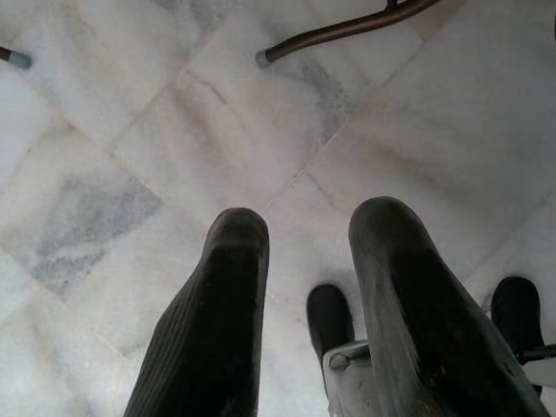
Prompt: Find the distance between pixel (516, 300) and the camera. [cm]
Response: Depth: 60.6 centimeters.

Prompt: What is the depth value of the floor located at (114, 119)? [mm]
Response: Close to 685 millimeters.

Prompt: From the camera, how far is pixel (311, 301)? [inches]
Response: It's 24.7 inches away.

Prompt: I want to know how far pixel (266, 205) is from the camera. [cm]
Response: It's 65.8 centimeters away.

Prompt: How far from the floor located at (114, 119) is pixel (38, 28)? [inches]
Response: ~8.7 inches

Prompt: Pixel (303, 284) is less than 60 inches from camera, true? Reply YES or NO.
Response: YES

